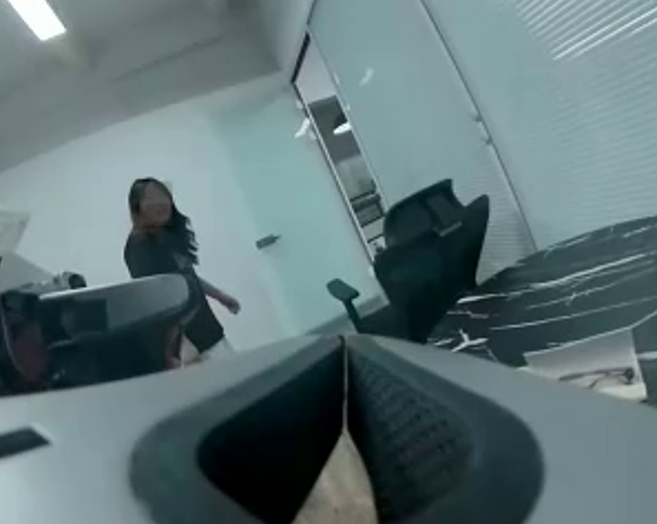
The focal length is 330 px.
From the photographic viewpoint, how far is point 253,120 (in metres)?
2.923

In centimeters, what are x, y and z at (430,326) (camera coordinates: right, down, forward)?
(40.7, 27.0, 135.5)

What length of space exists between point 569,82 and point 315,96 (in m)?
2.698

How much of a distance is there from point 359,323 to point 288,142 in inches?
81.68

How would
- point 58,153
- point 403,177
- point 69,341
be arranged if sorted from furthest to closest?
point 58,153
point 403,177
point 69,341

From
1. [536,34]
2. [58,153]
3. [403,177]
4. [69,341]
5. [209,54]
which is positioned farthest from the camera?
[209,54]

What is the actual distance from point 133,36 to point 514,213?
376.1 centimetres

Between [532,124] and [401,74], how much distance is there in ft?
2.392

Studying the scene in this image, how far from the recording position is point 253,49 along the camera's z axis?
2922 millimetres

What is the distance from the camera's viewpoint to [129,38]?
2.628 metres

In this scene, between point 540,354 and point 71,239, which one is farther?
point 71,239

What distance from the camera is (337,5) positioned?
157.2cm

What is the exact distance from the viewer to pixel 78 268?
2.581 m

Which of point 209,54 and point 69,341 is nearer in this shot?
point 69,341

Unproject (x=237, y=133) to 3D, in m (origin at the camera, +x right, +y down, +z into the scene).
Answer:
(-0.865, -1.166, 2.890)

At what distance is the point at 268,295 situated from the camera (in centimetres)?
294.8

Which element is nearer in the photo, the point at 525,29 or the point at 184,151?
the point at 525,29

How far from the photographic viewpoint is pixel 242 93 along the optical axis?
2900 mm

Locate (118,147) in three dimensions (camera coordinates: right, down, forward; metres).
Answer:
(-1.947, -0.954, 2.641)

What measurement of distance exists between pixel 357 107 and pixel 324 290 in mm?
1681

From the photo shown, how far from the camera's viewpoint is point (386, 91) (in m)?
1.583

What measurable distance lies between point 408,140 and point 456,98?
46.5 cm

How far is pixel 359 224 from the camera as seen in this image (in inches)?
123.32
